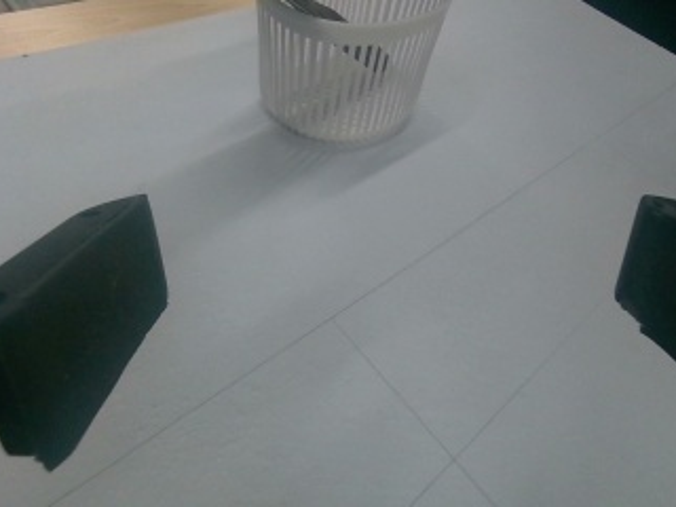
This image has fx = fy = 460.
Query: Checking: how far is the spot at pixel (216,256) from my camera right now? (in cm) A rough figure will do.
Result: 26
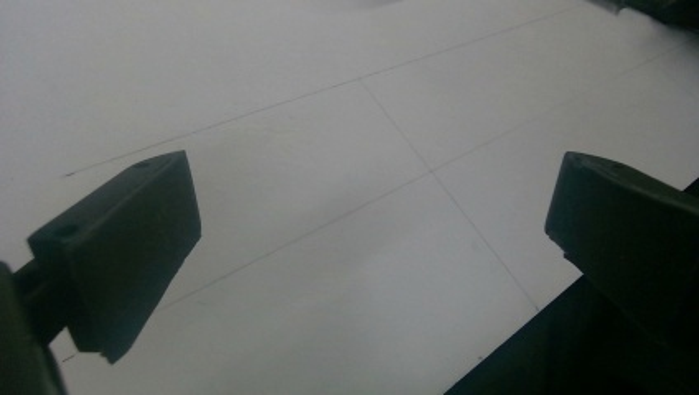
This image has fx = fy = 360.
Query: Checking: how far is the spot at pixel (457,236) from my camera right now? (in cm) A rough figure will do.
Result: 22
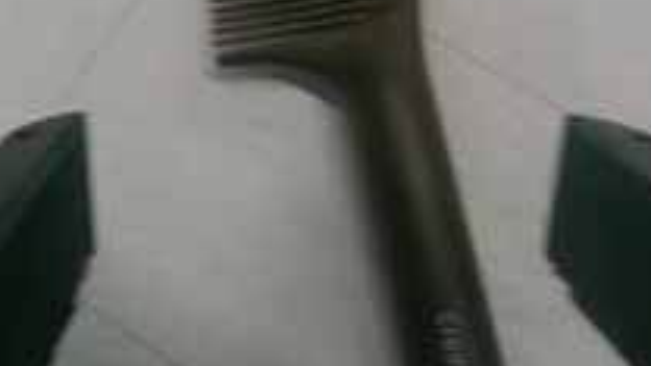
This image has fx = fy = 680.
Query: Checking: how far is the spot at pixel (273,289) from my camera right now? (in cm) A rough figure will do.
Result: 15
